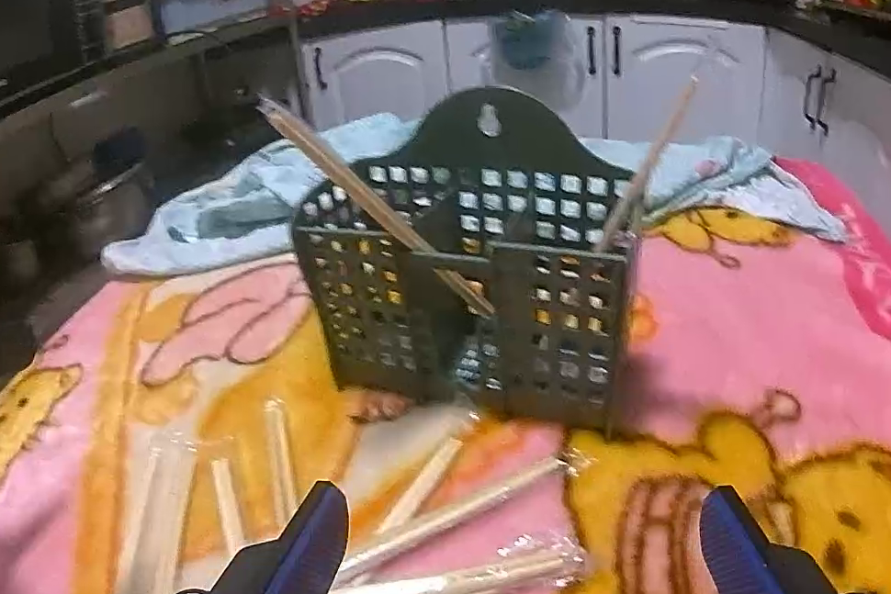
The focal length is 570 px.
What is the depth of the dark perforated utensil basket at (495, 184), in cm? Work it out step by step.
Physical span: about 17.5 cm
Opposite edges: (441, 399), (490, 88)
Apparent span = sqrt((490 - 441)^2 + (399 - 88)^2) = 315 px
Distance = focal length * physical span / apparent span = 570 * 17.5 / 315 = 31.7 cm
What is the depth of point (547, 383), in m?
0.292
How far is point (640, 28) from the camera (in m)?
1.216
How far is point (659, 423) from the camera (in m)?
0.303
